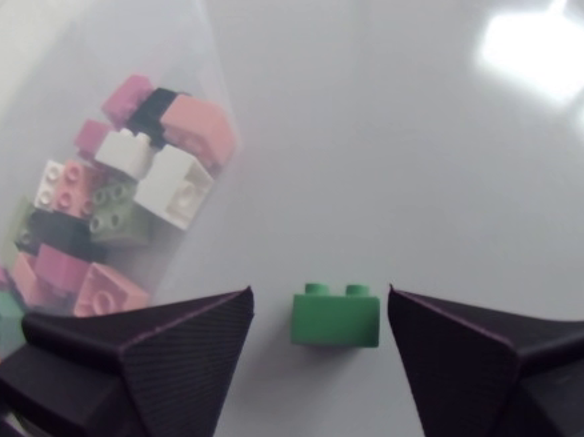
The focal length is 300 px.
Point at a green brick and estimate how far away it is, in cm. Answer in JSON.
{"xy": [334, 320], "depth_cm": 10.3}
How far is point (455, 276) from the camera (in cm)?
13.5
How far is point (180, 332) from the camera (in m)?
0.059
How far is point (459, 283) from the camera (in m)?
0.134
